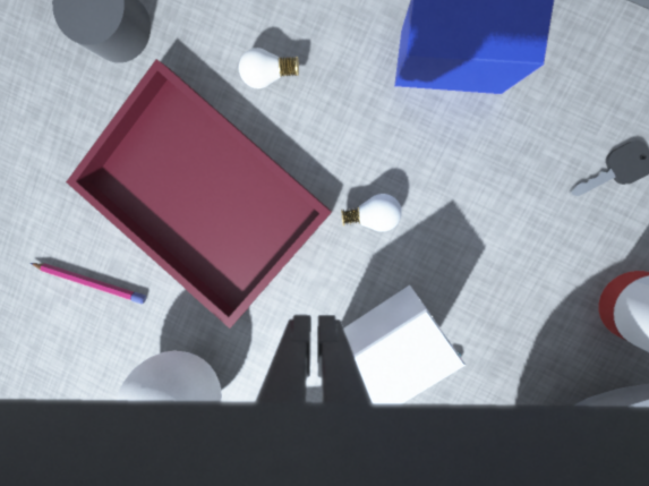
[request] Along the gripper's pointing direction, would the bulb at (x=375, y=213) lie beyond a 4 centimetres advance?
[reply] yes
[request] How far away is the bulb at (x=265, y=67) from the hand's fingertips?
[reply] 17.4 centimetres
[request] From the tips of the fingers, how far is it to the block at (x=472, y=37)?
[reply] 16.6 centimetres
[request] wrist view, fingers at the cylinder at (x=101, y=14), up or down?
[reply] up
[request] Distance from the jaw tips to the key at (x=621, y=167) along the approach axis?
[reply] 11.8 centimetres
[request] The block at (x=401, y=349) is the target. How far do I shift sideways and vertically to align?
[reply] 4.7 centimetres to the right, 4.2 centimetres down
